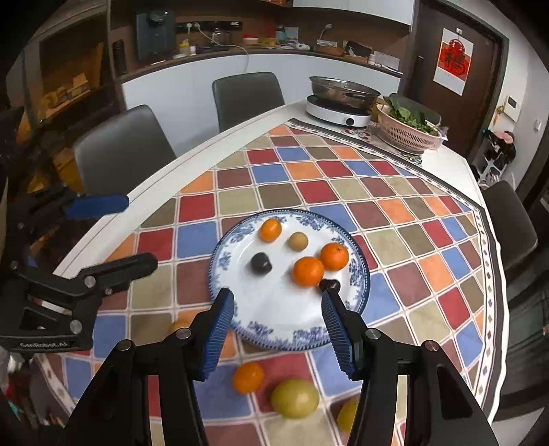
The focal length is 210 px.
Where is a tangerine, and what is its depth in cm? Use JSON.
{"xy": [334, 254], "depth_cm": 27.2}
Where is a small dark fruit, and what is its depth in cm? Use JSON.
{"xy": [260, 262], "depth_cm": 26.7}
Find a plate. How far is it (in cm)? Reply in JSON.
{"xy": [277, 313], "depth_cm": 24.7}
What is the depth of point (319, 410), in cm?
17.4
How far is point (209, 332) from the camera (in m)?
0.081
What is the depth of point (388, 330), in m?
0.235
